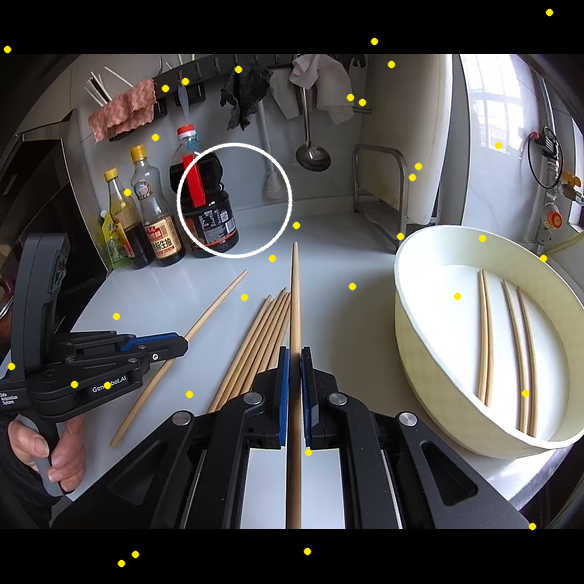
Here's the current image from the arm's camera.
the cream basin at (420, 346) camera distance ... 4.8 inches
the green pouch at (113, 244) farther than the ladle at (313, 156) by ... 3.3 inches
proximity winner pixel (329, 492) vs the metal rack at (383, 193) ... pixel (329, 492)
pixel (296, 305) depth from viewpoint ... 6.2 inches
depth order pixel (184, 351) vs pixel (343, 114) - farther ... pixel (343, 114)
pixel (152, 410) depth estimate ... 7.2 inches
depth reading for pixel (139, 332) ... 10.8 inches
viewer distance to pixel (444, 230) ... 9.0 inches
